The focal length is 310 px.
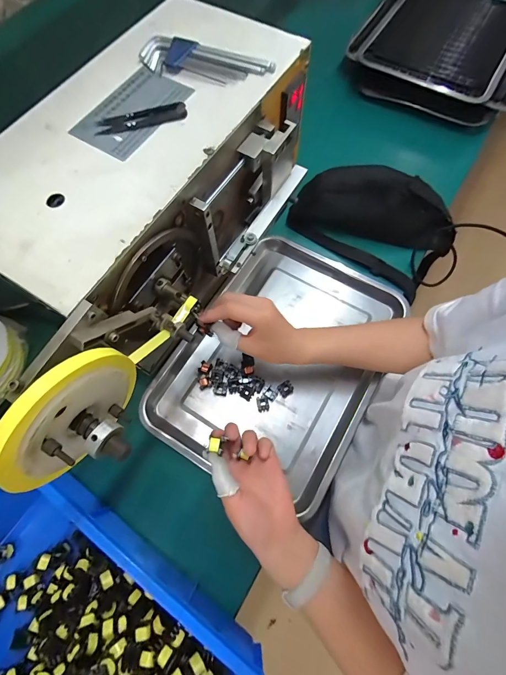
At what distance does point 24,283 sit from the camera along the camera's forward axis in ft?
0.899

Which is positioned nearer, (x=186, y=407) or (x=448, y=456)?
(x=448, y=456)

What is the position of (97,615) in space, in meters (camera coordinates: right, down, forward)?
(-0.175, 0.312, 0.349)

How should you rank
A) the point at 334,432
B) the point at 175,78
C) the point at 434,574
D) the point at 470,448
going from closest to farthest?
the point at 434,574
the point at 470,448
the point at 175,78
the point at 334,432

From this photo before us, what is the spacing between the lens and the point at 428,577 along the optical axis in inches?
8.16

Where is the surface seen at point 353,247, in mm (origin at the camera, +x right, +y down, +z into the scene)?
(181, -162, 561)

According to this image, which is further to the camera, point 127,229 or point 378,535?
point 127,229

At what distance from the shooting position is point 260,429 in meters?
0.466

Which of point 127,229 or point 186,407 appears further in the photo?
point 186,407

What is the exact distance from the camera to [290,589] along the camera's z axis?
0.321 meters

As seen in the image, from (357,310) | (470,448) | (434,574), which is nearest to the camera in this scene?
(434,574)

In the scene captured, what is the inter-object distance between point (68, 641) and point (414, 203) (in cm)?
76.7

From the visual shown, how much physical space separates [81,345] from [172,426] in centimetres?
23.3

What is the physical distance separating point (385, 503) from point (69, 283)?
1.101ft

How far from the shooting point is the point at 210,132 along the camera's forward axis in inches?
13.31

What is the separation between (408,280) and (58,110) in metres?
0.552

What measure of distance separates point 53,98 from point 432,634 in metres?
0.594

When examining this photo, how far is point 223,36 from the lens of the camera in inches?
15.89

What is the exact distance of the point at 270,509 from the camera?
0.342m

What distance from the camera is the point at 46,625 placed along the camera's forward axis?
355mm

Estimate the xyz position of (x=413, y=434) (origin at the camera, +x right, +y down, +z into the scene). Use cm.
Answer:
(14.2, 8.6, 27.4)

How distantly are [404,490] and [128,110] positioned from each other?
0.475m

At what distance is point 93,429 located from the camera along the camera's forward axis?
0.248 meters
